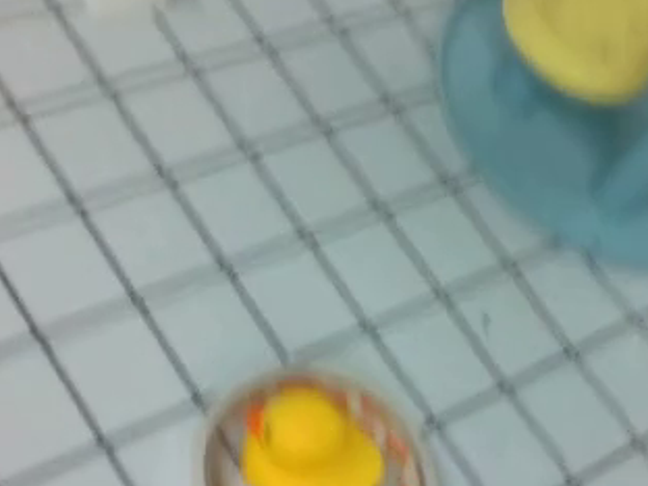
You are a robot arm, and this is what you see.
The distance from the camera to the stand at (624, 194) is 576 mm.
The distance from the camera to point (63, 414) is 447 mm.
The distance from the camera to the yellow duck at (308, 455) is 428 mm.
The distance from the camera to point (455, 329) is 524 mm.
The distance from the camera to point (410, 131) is 575 mm.
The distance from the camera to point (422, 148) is 572 mm.
